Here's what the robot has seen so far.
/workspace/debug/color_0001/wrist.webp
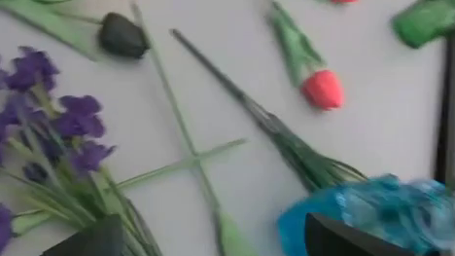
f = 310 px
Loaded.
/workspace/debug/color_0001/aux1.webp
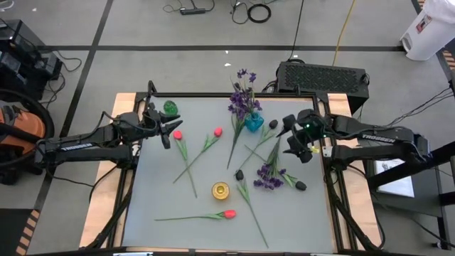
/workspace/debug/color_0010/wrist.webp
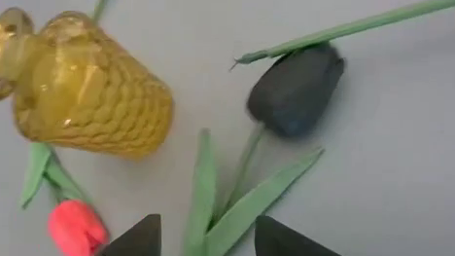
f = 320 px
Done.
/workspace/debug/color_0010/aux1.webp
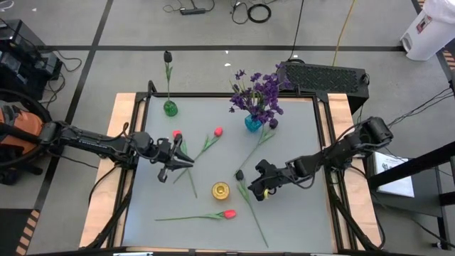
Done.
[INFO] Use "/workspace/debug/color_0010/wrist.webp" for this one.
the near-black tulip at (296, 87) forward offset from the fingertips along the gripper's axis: 44 mm
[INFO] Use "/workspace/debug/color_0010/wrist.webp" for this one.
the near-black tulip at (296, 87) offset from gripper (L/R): 39 mm right
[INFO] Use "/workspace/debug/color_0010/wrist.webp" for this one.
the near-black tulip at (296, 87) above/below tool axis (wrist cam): 42 mm up
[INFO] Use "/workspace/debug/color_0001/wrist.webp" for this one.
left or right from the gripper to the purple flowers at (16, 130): left
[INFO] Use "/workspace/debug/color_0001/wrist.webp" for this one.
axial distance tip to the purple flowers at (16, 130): 113 mm
